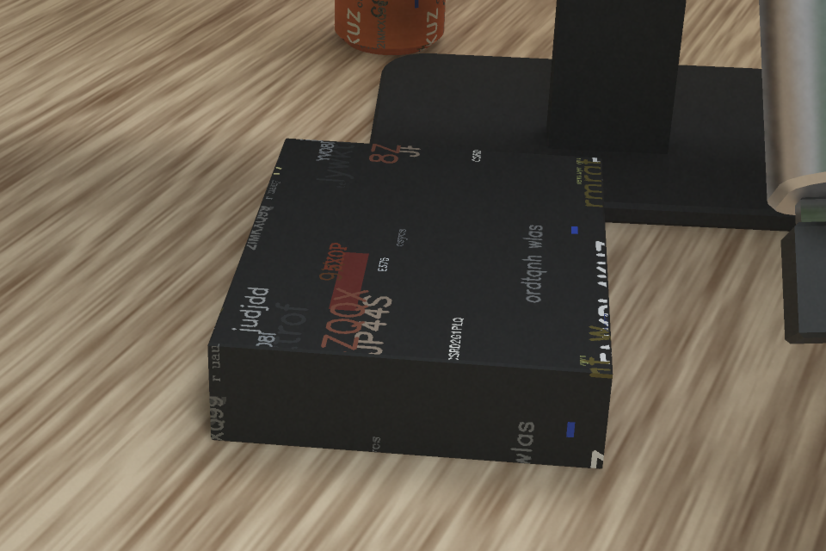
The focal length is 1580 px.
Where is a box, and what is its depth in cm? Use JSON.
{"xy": [421, 306], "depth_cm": 53.9}
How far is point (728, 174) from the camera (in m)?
0.708
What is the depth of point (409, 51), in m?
0.848
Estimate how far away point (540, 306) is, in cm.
54.2
